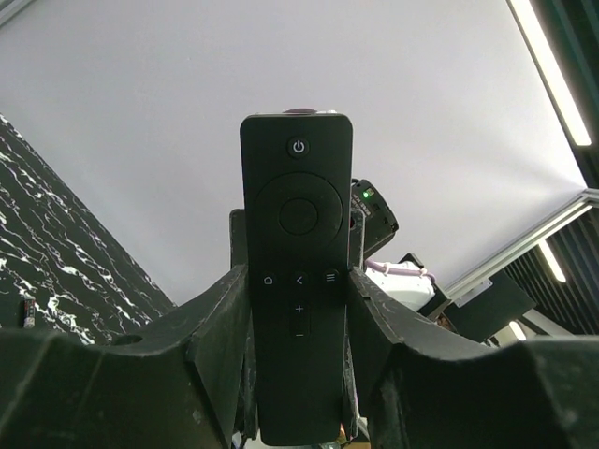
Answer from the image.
Measured at the fingertips, my distance to the remote control is 5.1 cm.
